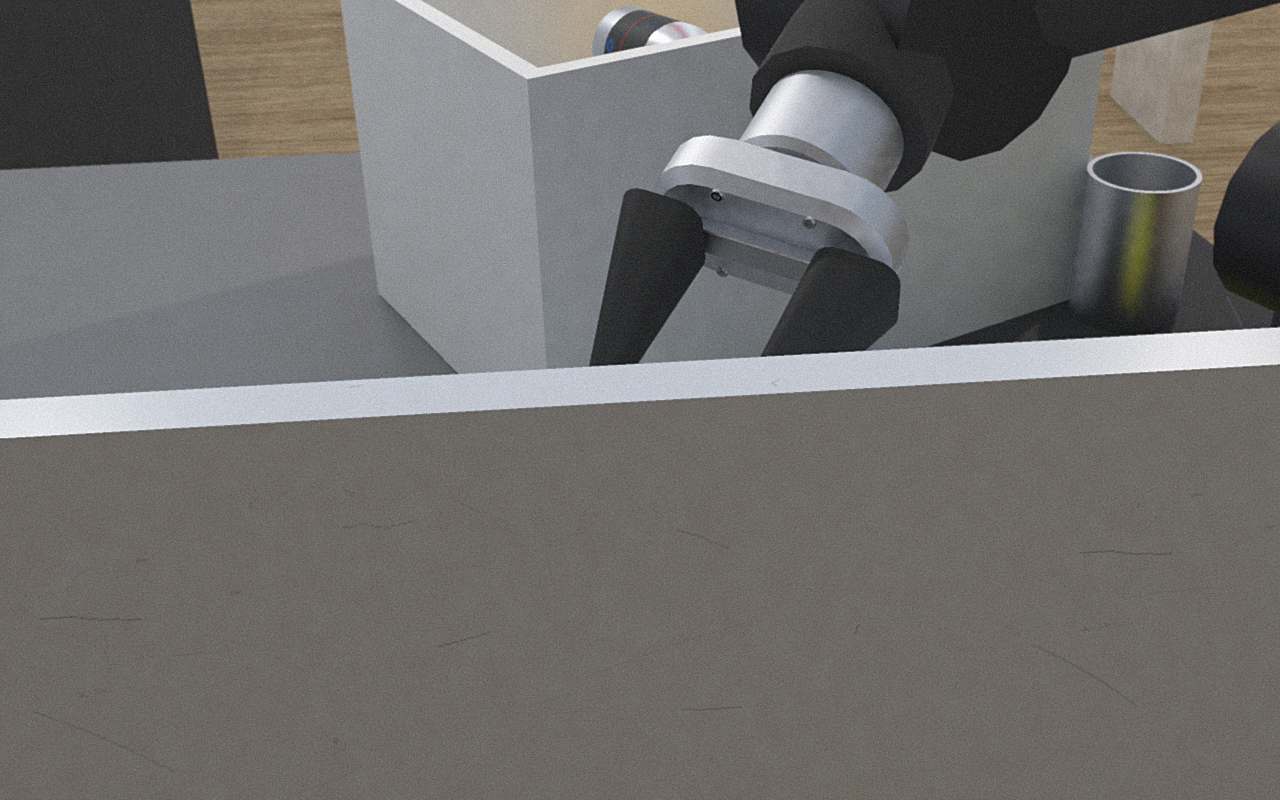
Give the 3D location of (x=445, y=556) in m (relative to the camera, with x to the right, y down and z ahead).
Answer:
(-0.054, 0.043, 0.408)

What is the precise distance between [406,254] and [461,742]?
0.528 meters

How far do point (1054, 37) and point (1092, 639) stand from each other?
24.3 centimetres

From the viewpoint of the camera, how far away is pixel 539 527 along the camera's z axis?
15.95 inches

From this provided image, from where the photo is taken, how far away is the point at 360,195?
45.42 inches

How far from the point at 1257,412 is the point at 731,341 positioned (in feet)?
1.463

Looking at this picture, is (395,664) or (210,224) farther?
(210,224)

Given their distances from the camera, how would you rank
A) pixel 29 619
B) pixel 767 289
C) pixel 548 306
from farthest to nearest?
1. pixel 767 289
2. pixel 548 306
3. pixel 29 619

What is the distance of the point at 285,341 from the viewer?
94.7 cm

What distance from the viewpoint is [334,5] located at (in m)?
5.082

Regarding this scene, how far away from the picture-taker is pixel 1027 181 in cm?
89.7

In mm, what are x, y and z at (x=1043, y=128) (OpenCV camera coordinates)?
(242, -163, 884)

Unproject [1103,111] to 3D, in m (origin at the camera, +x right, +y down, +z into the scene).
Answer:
(1.249, -0.778, 3.977)

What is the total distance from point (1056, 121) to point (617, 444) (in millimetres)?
584

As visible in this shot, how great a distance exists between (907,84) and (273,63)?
4.296 meters

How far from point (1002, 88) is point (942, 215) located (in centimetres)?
31.5

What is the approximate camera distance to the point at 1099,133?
12.587ft

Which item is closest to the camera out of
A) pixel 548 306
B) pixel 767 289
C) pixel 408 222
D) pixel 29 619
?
pixel 29 619

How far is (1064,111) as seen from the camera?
2.909ft

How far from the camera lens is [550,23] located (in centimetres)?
96.6

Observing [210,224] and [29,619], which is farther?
[210,224]

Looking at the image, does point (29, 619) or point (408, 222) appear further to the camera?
point (408, 222)

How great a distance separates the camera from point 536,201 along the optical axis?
726mm
